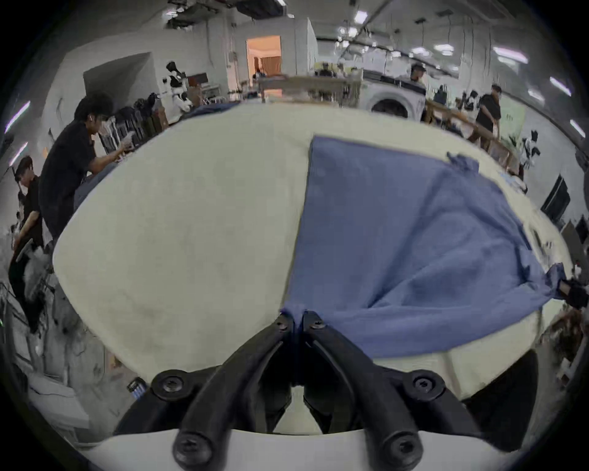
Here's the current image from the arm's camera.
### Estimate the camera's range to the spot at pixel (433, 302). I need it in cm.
It's 12.8 centimeters away.

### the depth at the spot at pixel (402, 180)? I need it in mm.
About 276 millimeters from the camera.

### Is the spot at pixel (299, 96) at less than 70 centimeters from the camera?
Nope.

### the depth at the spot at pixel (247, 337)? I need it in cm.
It's about 13.6 centimeters away.

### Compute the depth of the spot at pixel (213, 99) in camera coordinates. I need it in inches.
113.3 inches or so.

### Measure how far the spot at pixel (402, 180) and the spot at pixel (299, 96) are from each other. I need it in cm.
Around 191.8 centimeters, point to point.

